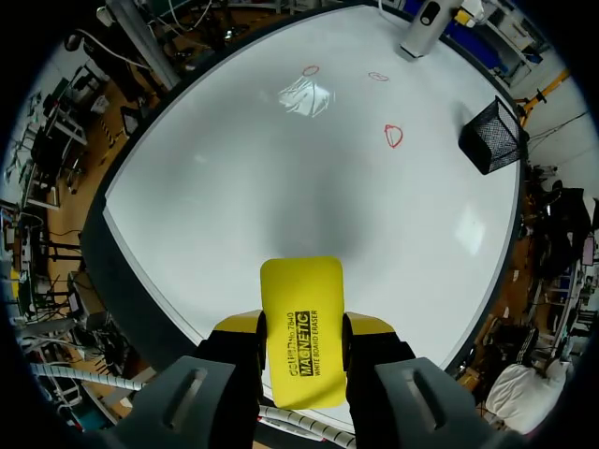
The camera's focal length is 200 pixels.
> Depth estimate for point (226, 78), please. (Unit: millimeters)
Looks like 226 millimeters.
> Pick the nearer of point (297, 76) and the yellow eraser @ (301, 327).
The yellow eraser @ (301, 327).
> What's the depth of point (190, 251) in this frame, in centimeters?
Roughly 19.6 centimeters from the viewpoint.
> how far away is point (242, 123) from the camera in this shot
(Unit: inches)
Point (242, 123) sits about 8.4 inches away.
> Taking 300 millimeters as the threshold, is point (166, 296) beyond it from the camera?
no
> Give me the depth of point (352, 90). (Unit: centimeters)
Close to 22.2 centimeters.
